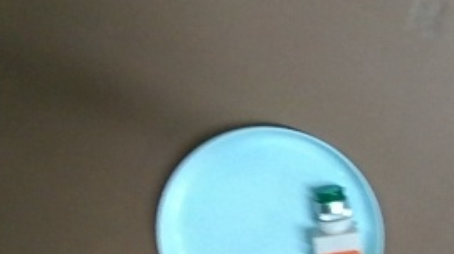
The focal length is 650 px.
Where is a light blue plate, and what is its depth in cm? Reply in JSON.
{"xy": [232, 216], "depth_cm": 54.6}
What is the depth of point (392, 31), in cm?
50.2
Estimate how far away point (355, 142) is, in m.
0.53
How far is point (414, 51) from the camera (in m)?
0.50
